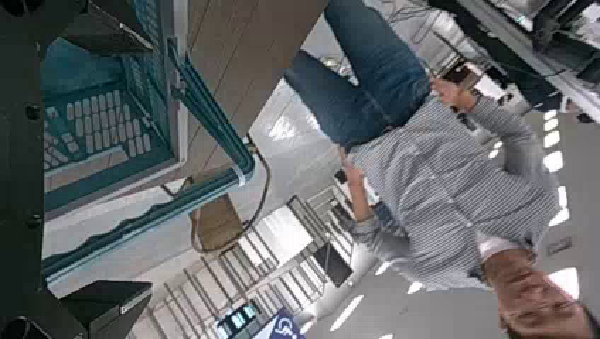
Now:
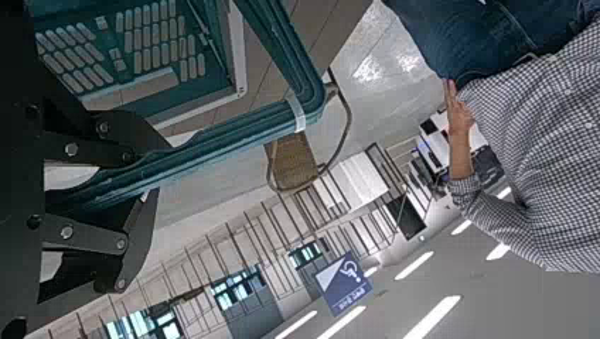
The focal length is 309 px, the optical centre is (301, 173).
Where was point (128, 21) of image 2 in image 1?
[77, 110]
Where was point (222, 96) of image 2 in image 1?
[167, 166]
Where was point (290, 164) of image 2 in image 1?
[215, 224]
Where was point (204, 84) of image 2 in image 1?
[150, 157]
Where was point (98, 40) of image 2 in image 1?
[50, 127]
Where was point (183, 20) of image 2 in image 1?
[127, 108]
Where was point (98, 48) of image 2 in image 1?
[51, 134]
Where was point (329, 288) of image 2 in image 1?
out of view
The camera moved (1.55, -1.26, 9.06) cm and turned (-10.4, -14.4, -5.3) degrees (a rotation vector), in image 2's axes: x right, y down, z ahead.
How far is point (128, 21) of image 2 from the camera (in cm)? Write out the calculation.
Match in image 1: (77, 110)
Lens distortion: small
With the camera's turn undone = (77, 110) rotated by (10.4, 14.4, 5.3) degrees = (179, 45)
Disparity in x = 179 - 128 = 51 px
Pixels from centre = 179 - 301 = -122 px
Depth = (focal length * move right - pixels from centre * move ahead) / disparity = (309 * 1.55 - (-122) * 9.06) / 51 = (478.95 - (-1105.32)) / 51 = 1584.27 / 51 = 31.1 cm
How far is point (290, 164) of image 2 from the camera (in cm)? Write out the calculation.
Match in image 1: (215, 224)
Lens distortion: small
With the camera's turn undone = (215, 224) rotated by (10.4, 14.4, 5.3) degrees = (294, 162)
Disparity in x = 294 - 290 = 4 px, too small to triangulate
Depth ≈ 186.0 cm
